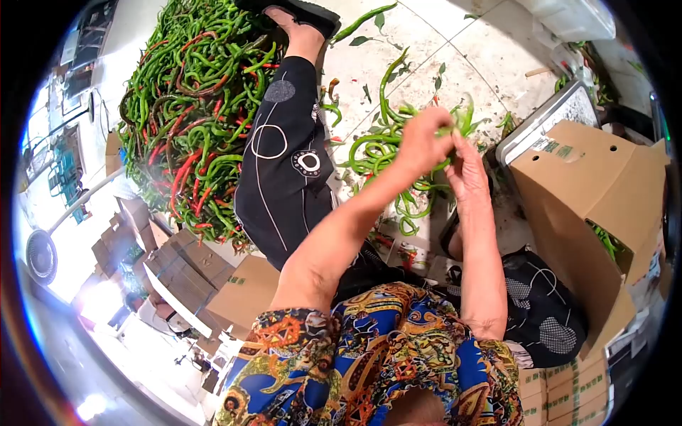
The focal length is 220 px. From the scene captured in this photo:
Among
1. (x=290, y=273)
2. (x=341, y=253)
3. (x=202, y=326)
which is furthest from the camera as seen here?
(x=202, y=326)

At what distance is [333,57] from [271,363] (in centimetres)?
56.9

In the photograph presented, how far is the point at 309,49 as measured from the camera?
34.4 centimetres

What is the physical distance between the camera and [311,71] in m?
0.349

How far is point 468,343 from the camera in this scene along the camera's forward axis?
208mm

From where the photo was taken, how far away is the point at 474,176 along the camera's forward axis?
29.9 cm

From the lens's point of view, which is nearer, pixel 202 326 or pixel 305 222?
pixel 305 222

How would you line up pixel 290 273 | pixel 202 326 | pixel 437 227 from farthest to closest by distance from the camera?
pixel 202 326 > pixel 437 227 > pixel 290 273

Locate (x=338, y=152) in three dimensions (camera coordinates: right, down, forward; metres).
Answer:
(-0.022, -0.161, 0.541)

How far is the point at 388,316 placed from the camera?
25.0cm

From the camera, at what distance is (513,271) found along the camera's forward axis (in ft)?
1.023

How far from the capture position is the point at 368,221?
317 millimetres

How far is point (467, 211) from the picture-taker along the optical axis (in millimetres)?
316

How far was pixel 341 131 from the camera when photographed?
1.679 ft

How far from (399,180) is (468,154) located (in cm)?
12.7

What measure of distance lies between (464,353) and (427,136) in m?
0.302

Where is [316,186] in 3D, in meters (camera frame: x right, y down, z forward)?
(-0.054, -0.051, 0.376)

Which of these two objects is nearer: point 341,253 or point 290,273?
point 290,273

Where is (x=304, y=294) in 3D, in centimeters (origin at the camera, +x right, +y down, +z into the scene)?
(-5.2, 9.6, 24.9)

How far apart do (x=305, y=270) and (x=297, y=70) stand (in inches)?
13.53

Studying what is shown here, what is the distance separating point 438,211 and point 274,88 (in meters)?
0.477

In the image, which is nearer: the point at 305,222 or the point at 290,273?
the point at 290,273

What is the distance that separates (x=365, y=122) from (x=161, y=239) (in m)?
1.543
